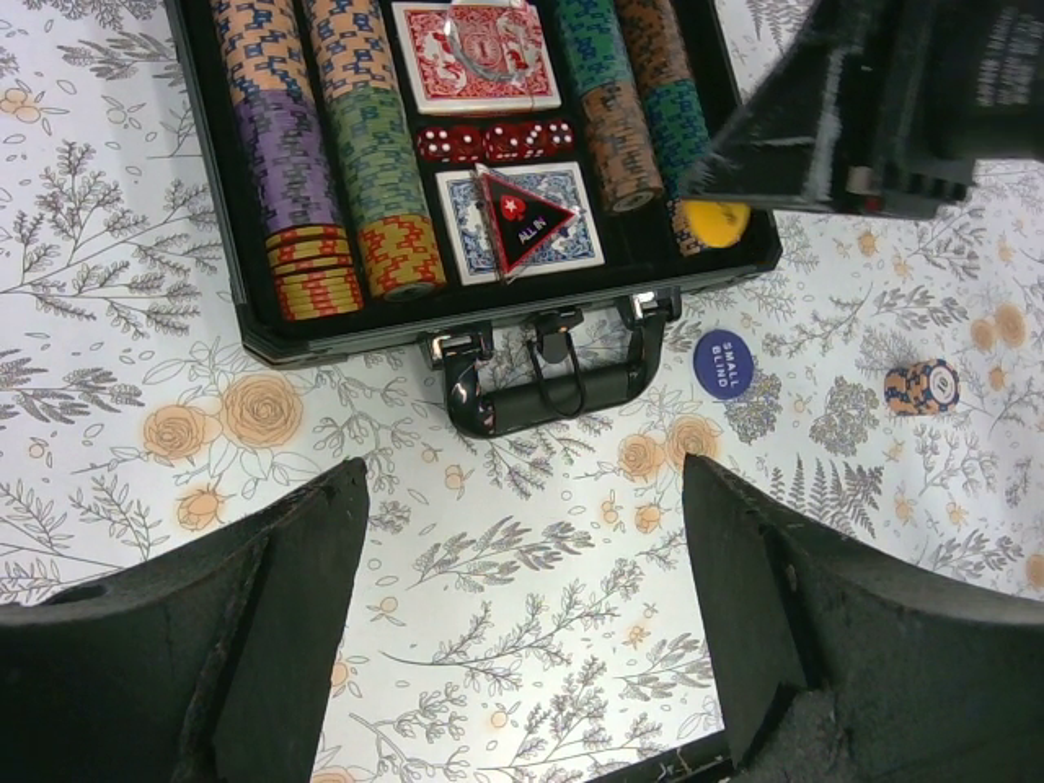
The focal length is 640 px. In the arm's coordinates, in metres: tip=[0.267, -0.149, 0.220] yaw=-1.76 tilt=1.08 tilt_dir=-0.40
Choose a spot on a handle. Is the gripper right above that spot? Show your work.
Handle: at (495, 415)
Going straight down, the gripper lands at: (384, 496)
Gap right in the image ≈ 0.055 m
Gap up in the image ≈ 0.043 m
Image right, in the arm's axes = (cos(yaw), sin(yaw)) = (cos(-1.76), sin(-1.76)) = (-0.188, -0.982)
Image up, in the arm's axes = (-sin(yaw), cos(yaw)) = (0.982, -0.188)
Move = gap right × image right + gap up × image up = 0.055 × (-0.188, -0.982) + 0.043 × (0.982, -0.188) = (0.032, -0.062) m
Target = tip + move = (0.267, -0.149) + (0.032, -0.062) = (0.299, -0.211) m
Length of the move = √(0.032² + (-0.062)²) = 0.070 m
Lined up (within 0.02 m)? 0.070 ≥ 0.02, so no
